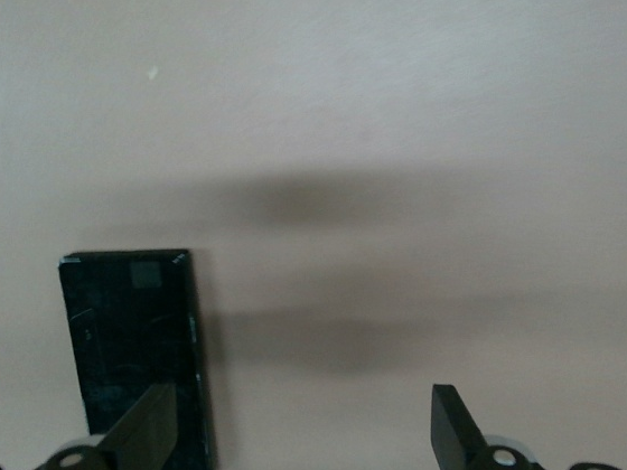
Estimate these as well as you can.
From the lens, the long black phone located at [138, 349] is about 244 mm away.
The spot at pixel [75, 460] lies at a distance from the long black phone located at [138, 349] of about 143 mm.
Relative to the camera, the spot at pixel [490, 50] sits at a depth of 201 mm.
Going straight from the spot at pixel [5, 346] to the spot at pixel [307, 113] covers 225 mm.
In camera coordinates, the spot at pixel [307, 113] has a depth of 216 mm.
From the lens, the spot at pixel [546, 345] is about 236 mm away.
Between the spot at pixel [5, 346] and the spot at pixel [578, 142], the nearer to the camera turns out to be the spot at pixel [578, 142].
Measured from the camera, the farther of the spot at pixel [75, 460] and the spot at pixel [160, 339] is the spot at pixel [160, 339].
